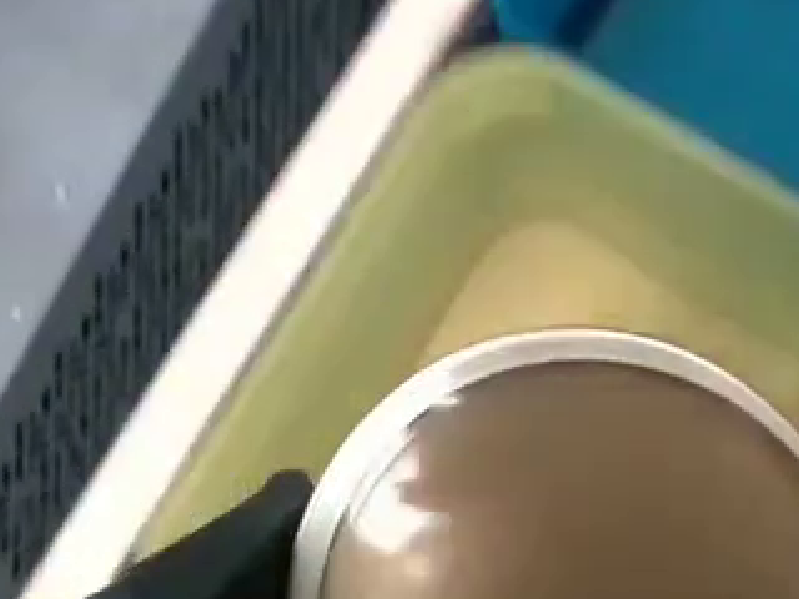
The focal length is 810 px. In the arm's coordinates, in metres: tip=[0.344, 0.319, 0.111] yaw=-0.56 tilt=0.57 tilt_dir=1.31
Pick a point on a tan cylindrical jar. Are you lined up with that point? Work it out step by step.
Tan cylindrical jar: pixel (583, 587)
Spot straight below the gripper: (551, 511)
Gap right in the image ≈ 0.006 m
Gap up in the image ≈ -0.009 m
Image right, in the arm's axes = (cos(yaw), sin(yaw)) = (cos(-0.56), sin(-0.56)) = (0.847, -0.531)
Image up, in the arm's axes = (-sin(yaw), cos(yaw)) = (0.531, 0.847)
Move = gap right × image right + gap up × image up = 0.006 × (0.847, -0.531) + (-0.009) × (0.531, 0.847) = (0.000, -0.011) m
Goal = tip + move = (0.344, 0.319) + (0.000, -0.011) = (0.344, 0.308) m
Distance to move = √(0.000² + (-0.011)²) = 0.011 m
Lined up (within 0.02 m)? 0.011 < 0.02, so yes
